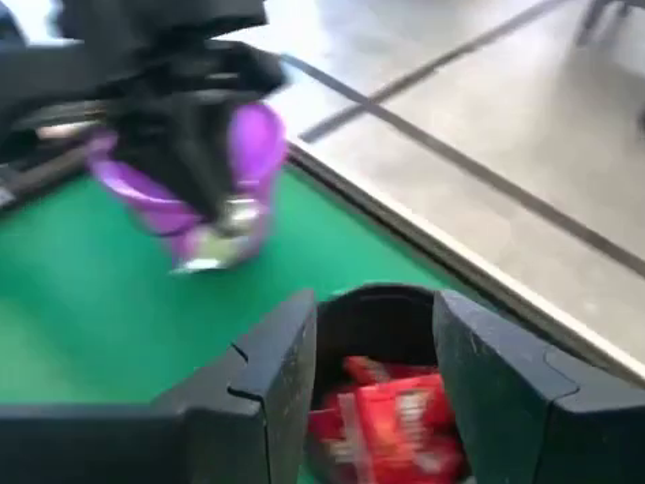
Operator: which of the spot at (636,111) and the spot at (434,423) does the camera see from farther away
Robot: The spot at (636,111) lies farther out.
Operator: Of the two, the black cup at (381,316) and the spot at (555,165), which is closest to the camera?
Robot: The black cup at (381,316), by the look of it.
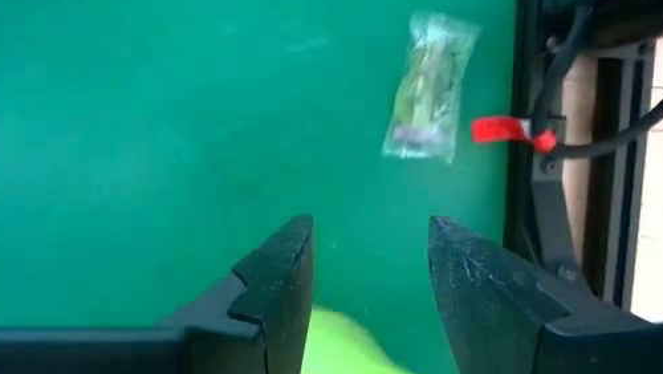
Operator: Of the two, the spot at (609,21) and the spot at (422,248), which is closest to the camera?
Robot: The spot at (609,21), by the look of it.
